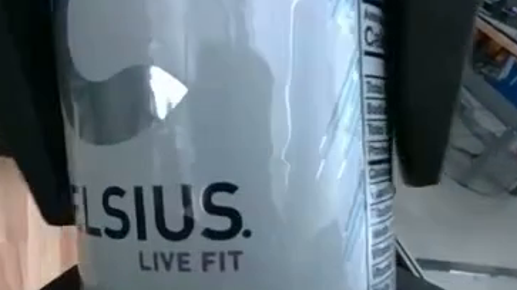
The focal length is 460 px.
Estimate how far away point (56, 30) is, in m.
0.07
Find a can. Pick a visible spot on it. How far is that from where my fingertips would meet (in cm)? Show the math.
Where the fingertips would meet: at (241, 273), depth ≈ 10.9 cm
Can: at (220, 34), depth ≈ 6.2 cm
Forward = object depth - fingertip depth = 6.2 - 10.9 = -4.7 cm
Right of the fingertips ≈ -0.7 cm
Down from the fingertips ≈ -4.0 cm
Straight-line distance = sqrt(forward^2 + right^2 + down^2) = sqrt((-4.7)^2 + (-0.7)^2 + (-4.0)^2) = 6.2 cm
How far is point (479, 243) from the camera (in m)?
2.54
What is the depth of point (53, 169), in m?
0.08
